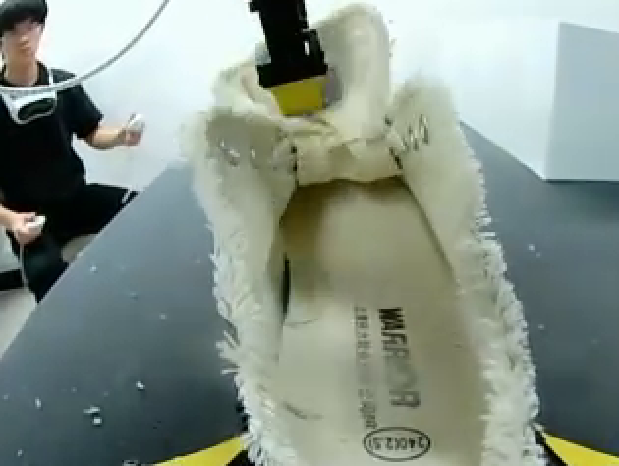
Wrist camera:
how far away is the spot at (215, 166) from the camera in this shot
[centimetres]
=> 11.7
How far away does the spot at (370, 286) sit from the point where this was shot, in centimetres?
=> 15.2
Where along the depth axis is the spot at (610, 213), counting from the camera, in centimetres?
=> 25.1
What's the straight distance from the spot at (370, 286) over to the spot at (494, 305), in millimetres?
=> 64
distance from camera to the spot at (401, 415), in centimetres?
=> 10.5
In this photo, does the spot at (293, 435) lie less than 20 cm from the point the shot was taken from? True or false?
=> True.
